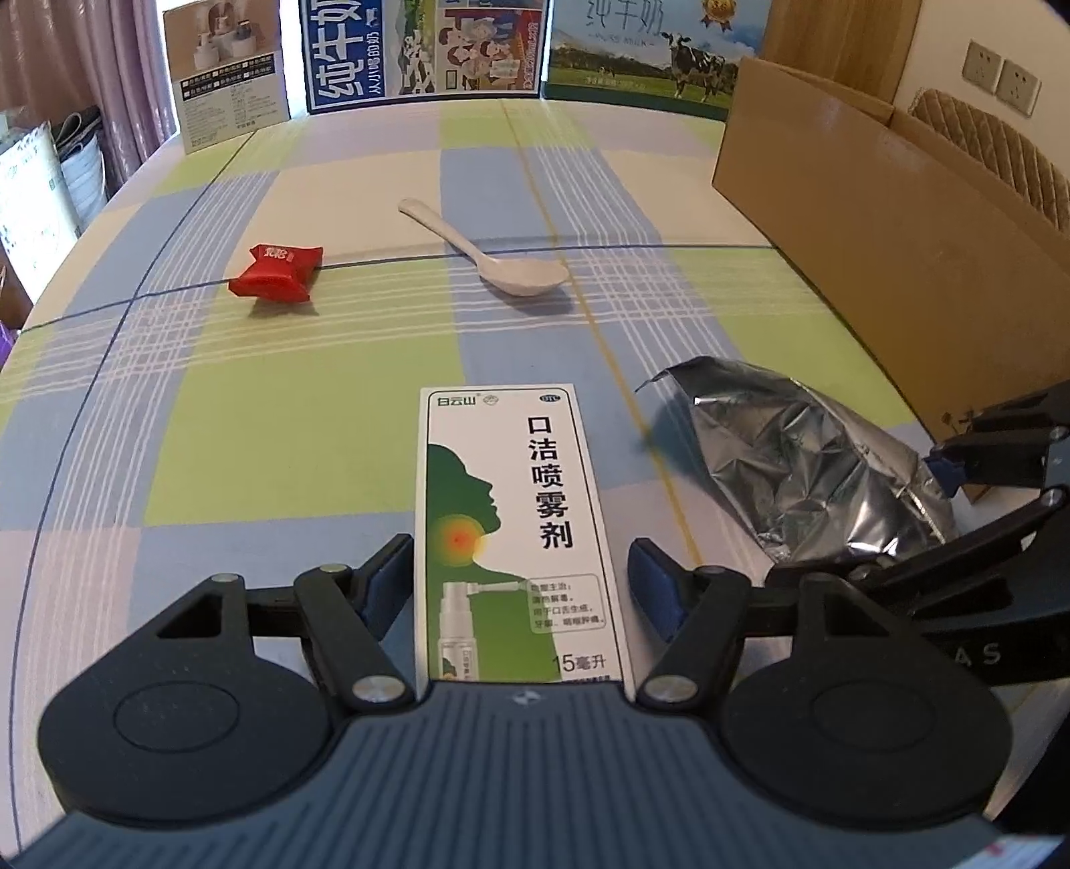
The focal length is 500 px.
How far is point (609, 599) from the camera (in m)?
0.125
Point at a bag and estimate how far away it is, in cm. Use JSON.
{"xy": [802, 455], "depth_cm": 15.4}
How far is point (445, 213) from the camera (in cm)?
31.9
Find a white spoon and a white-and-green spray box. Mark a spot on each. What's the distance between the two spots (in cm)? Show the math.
White spoon: at (507, 265), depth ≈ 27.7 cm
White-and-green spray box: at (515, 507), depth ≈ 14.3 cm
Offset across the image ≈ 11.7 cm
Depth offset = 27.7 − 14.3 = 13.4 cm
Distance = √(offset across the image² + depth offset²) = √(11.7² + 13.4²) = 17.8 cm
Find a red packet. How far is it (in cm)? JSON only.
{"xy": [277, 270], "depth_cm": 23.8}
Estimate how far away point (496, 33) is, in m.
0.436
